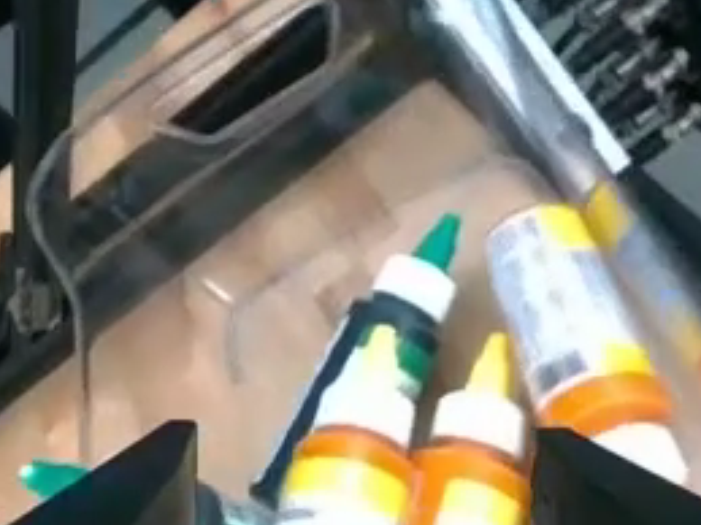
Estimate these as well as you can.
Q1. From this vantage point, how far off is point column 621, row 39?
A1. approximately 17.7 inches

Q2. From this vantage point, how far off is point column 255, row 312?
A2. approximately 14.6 inches

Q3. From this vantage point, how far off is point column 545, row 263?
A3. approximately 10.7 inches

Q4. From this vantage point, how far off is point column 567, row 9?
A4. approximately 16.8 inches

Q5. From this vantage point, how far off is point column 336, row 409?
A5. approximately 9.9 inches

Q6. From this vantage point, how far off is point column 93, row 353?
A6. approximately 16.1 inches

